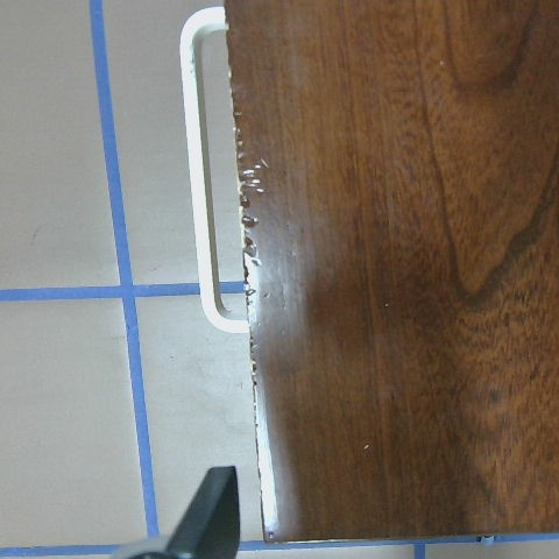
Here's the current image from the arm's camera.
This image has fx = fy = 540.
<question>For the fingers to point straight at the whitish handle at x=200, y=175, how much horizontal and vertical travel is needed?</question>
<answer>Left: 9.4 cm, up: 9.8 cm</answer>
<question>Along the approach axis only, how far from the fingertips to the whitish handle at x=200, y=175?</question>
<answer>Approx. 13.0 cm</answer>
